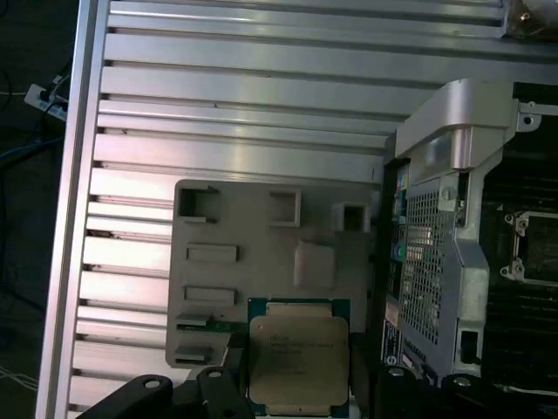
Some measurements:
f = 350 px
Prompt: Compared to the cpu at <298, 358>, how much farther from the lens is the case at <445, 227>?
A. 3.3 centimeters
B. 15.8 centimeters
C. 5.5 centimeters
D. 9.3 centimeters
Response: D

Prompt: How much is the distance from the cpu at <298, 358> to the socket at <532, 249>?
A. 33.1 centimeters
B. 71.9 centimeters
C. 156.4 centimeters
D. 15.2 centimeters
Response: A

Prompt: What's the camera's distance to the socket at <532, 249>?
A. 13.9 centimeters
B. 35.6 centimeters
C. 22.2 centimeters
D. 56.9 centimeters
Response: B

